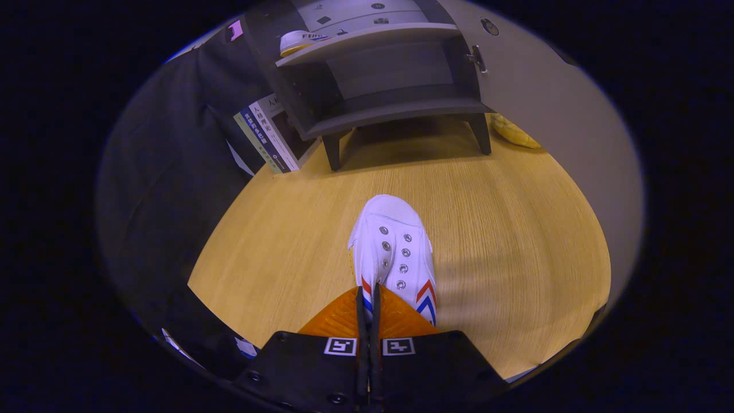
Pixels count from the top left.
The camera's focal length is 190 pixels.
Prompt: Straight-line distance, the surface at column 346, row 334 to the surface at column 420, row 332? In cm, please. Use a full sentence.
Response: The Euclidean distance from the surface at column 346, row 334 to the surface at column 420, row 332 measures 4.0 cm.

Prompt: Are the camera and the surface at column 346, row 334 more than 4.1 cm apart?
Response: yes

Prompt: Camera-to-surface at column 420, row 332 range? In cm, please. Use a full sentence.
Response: Looking through the camera, the surface at column 420, row 332 is about 8.0 cm away.

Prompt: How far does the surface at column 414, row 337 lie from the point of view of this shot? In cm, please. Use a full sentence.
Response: The camera is separated from the surface at column 414, row 337 by 6.9 cm.

